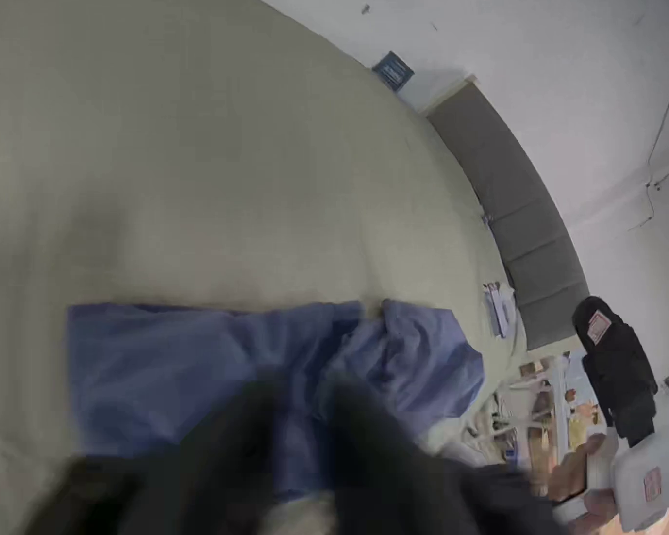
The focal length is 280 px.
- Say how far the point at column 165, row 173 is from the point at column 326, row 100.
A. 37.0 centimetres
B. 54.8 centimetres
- A
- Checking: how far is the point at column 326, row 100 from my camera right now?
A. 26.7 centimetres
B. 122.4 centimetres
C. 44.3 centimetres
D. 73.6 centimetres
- C
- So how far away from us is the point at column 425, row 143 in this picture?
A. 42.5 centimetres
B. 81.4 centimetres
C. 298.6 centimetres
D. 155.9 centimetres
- B
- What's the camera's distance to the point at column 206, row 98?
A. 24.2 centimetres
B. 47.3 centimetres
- A
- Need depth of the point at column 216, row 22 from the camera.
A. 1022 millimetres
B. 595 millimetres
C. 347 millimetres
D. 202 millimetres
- C
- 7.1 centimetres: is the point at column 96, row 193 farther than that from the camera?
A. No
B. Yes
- B
